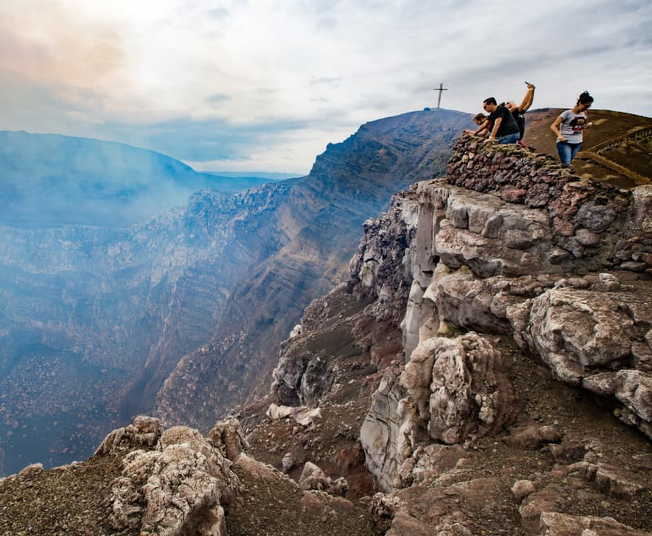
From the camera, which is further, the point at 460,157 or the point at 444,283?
the point at 460,157

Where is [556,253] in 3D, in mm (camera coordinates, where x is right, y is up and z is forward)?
(10243, 653, 14828)

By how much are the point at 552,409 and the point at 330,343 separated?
5214 centimetres

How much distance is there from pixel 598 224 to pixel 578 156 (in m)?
7.21

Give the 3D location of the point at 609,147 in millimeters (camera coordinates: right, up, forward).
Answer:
(15455, 6582, 18188)

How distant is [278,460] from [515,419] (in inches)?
832

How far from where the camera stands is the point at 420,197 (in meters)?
24.4

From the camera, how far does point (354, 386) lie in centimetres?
4212

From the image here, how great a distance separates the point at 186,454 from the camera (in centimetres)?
1059

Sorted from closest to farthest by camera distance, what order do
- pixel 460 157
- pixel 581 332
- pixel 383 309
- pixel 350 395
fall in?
pixel 581 332
pixel 460 157
pixel 350 395
pixel 383 309

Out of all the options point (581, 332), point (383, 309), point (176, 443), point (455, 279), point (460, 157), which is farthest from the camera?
point (383, 309)

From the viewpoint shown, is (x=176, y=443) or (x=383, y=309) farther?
(x=383, y=309)

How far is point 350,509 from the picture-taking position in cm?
1297

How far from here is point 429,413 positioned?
43.9ft

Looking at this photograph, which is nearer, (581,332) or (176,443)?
(581,332)

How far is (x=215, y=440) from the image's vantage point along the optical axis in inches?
623

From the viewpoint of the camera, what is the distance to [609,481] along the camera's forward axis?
784 cm

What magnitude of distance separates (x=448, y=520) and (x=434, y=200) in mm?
18539

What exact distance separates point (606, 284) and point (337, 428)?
22.9 m

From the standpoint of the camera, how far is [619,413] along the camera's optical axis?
9766 mm

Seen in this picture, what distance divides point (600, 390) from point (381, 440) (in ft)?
46.9

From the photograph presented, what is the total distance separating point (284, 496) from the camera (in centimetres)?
1305

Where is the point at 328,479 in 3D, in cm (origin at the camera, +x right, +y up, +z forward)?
(11, -1180, 1862)
